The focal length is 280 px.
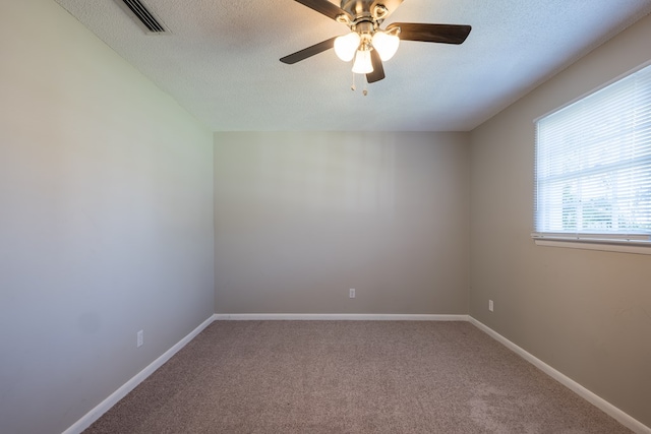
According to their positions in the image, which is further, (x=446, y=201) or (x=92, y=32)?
(x=446, y=201)

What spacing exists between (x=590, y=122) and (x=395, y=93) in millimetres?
1415

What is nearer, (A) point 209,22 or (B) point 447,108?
(A) point 209,22

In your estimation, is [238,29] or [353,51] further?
[238,29]

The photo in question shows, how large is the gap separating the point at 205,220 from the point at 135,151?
1338 millimetres

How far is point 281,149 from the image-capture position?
3609 mm

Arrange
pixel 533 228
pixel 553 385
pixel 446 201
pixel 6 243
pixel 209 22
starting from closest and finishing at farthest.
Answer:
1. pixel 6 243
2. pixel 209 22
3. pixel 553 385
4. pixel 533 228
5. pixel 446 201

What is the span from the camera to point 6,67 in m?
1.29

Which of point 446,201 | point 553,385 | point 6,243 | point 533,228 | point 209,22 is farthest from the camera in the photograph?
point 446,201

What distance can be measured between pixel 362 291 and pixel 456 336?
3.75 feet

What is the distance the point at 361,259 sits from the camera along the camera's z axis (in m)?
3.59

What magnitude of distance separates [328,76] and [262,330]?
2708 mm

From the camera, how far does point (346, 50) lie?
1.39 metres

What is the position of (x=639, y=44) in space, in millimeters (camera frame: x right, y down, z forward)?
(1838, -1013, 1638)

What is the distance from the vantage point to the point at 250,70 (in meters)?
2.14

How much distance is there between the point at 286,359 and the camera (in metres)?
2.53

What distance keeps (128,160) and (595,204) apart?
3.35 metres

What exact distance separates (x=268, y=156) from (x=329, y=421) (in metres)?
2.89

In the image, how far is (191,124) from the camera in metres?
3.06

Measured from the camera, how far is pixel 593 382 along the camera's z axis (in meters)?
1.90

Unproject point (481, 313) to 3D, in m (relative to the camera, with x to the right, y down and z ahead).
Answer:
(1.83, 1.13, 3.27)

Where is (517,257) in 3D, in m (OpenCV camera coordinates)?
(1.84, 0.39, 2.68)

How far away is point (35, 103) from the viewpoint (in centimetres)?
142
